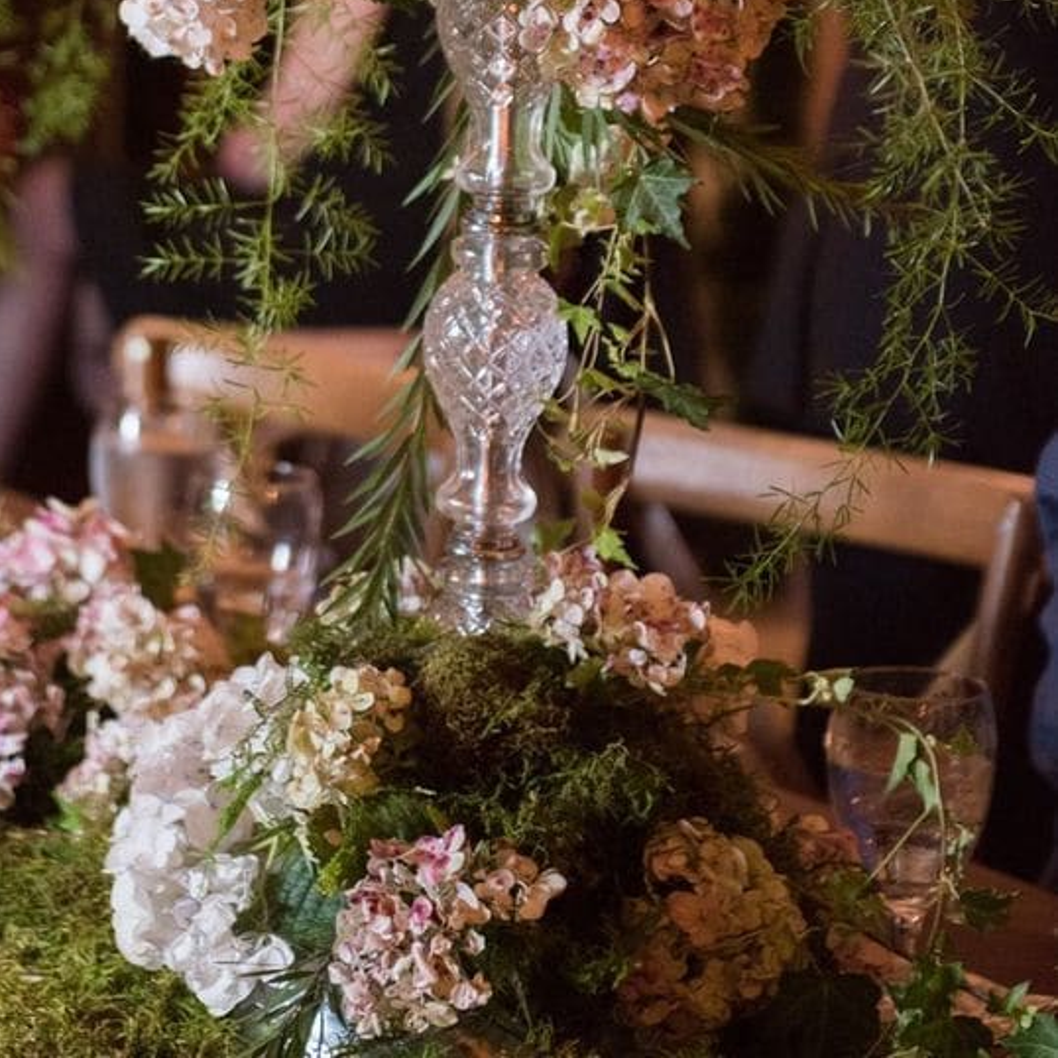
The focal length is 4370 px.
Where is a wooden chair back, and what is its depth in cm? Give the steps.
Location: (872, 524)
Edge pixels: (634, 459), (1041, 567)
Apparent span = sqrt((1041 - 634)^2 + (567 - 459)^2) = 421 px
Physical span: about 25.2 cm
Distance = focal length * physical span / apparent span = 4370 * 25.2 / 421 = 261.6 cm
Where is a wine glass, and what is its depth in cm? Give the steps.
Location: (911, 785)
Edge pixels: (909, 667), (913, 956)
Apparent span = sqrt((913 - 909)^2 + (956 - 667)^2) = 289 px
Physical span: about 13.1 cm
Distance = focal length * physical span / apparent span = 4370 * 13.1 / 289 = 198.1 cm
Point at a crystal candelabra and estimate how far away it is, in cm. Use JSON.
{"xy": [494, 288], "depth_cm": 198.7}
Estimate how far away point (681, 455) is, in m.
2.73
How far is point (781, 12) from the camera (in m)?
1.89
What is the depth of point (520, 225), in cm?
199.7
